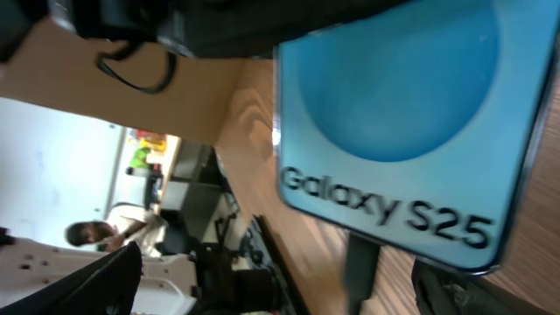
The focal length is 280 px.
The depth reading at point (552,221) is 203 millimeters.
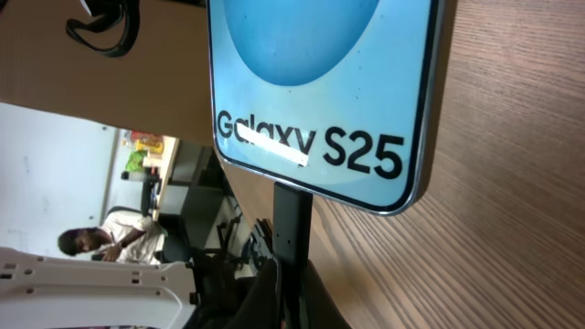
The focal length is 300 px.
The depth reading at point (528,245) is 217 millimeters.
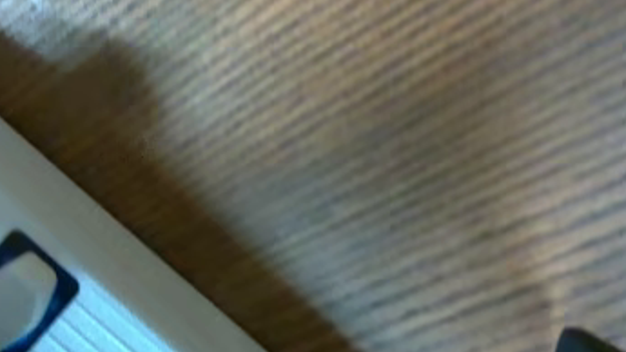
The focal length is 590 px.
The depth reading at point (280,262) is 109 millimeters.
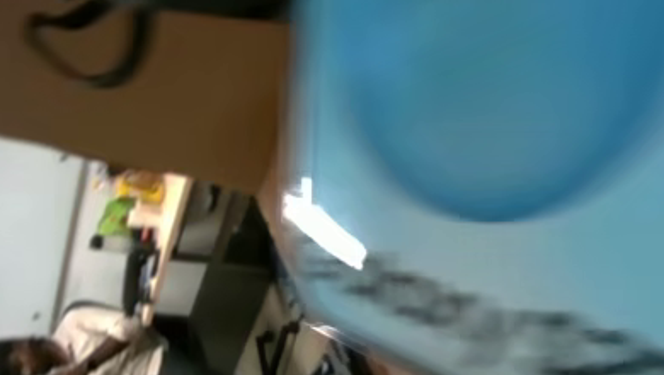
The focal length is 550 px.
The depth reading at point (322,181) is 88 millimeters.
